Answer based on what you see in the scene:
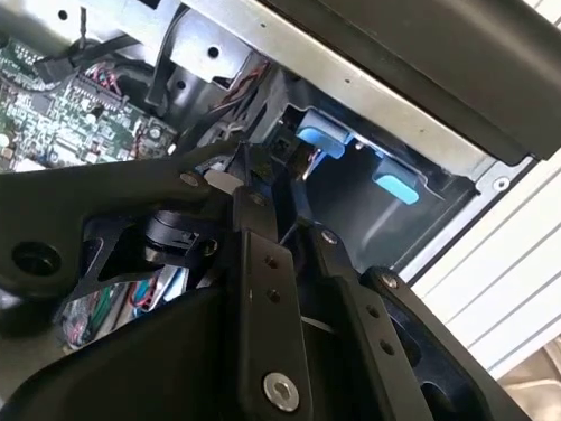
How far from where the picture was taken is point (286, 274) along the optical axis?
90 mm

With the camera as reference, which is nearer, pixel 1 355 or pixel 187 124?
pixel 1 355

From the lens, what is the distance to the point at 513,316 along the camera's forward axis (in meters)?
0.407

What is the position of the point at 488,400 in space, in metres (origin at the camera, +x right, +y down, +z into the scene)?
(0.041, 0.037, 0.090)

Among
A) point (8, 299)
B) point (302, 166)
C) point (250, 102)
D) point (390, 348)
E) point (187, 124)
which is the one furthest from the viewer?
point (187, 124)

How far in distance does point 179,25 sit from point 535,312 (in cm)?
38.9

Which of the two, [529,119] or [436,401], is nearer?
[436,401]

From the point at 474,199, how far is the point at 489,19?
56mm

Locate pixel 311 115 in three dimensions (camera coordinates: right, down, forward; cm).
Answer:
(1.0, -3.1, 14.5)

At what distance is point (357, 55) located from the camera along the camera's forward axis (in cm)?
12.1

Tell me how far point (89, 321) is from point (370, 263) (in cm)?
19.6

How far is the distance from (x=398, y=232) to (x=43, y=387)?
15.4 centimetres

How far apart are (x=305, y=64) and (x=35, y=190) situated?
7.7cm

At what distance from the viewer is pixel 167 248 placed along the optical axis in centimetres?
10.4

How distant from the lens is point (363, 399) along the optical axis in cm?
7.6

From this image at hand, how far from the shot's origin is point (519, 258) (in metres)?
0.372

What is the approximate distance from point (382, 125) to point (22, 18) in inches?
9.59

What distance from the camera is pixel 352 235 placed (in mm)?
215

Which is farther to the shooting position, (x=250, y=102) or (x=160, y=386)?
(x=250, y=102)

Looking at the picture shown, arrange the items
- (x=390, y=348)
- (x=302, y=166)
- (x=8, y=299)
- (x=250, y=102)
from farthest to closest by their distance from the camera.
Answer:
(x=250, y=102)
(x=302, y=166)
(x=390, y=348)
(x=8, y=299)

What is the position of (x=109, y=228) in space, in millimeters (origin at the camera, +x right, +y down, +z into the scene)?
(-35, 4, 88)

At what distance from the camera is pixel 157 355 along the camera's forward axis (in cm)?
6.8

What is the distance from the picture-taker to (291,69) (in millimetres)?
122
